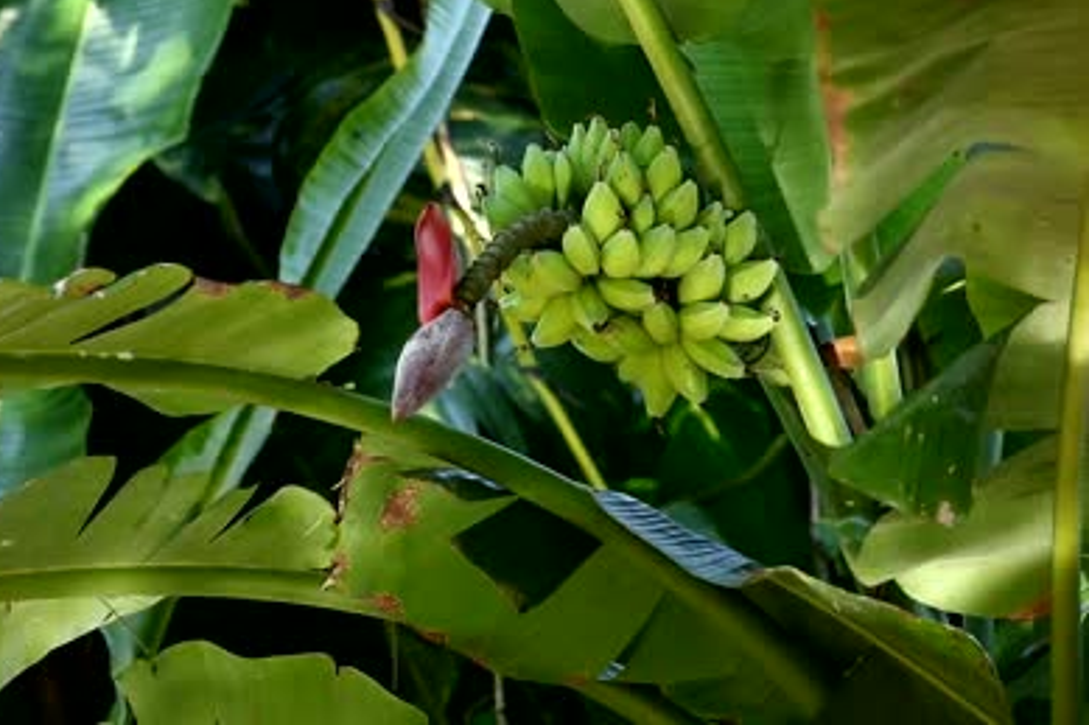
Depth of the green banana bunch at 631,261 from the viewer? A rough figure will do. Approximately 2.5 m.
